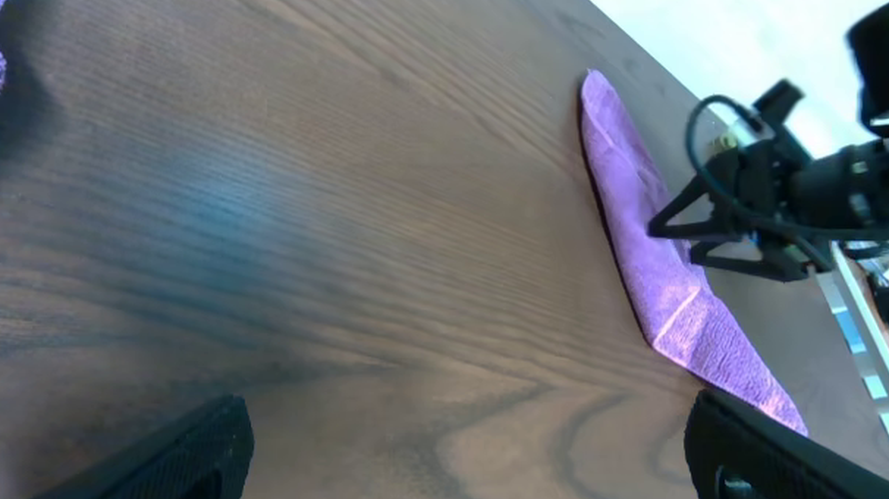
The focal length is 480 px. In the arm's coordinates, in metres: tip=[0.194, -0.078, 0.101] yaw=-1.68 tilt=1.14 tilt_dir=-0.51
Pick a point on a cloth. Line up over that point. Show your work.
Cloth: at (677, 304)
Going straight down, the gripper lands at: (253, 462)
Error right in the image ≈ 0.304 m
Error up in the image ≈ 0.140 m
Image right, in the arm's axes = (cos(yaw), sin(yaw)) = (cos(-1.68), sin(-1.68)) = (-0.109, -0.994)
Image up, in the arm's axes = (-sin(yaw), cos(yaw)) = (0.994, -0.109)
Move = error right · image right + error up · image up = 0.304 · (-0.109, -0.994) + 0.140 · (0.994, -0.109) = (0.106, -0.317) m
Goal = tip + move = (0.194, -0.078) + (0.106, -0.317) = (0.300, -0.395) m
Distance to move = √(0.106² + (-0.317)²) = 0.334 m
Lined up before moving (within 0.02 m)? 0.334 ≥ 0.02, so no
